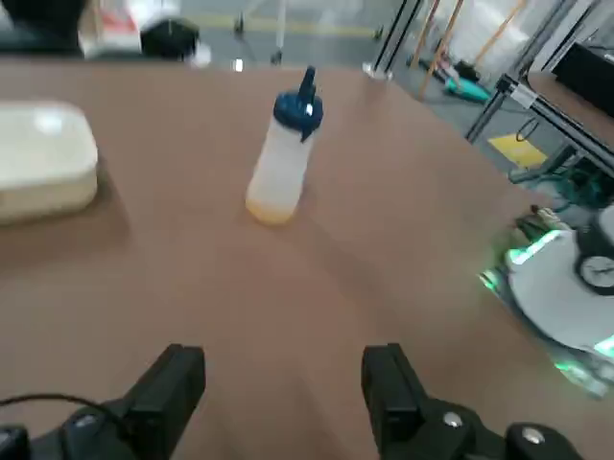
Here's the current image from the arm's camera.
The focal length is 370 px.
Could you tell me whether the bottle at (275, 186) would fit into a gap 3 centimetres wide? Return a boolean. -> false
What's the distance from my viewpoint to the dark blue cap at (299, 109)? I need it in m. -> It's roughly 0.37 metres from the lens.
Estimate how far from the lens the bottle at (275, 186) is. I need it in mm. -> It's about 438 millimetres away.
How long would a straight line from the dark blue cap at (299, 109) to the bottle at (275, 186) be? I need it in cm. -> Roughly 10 centimetres.
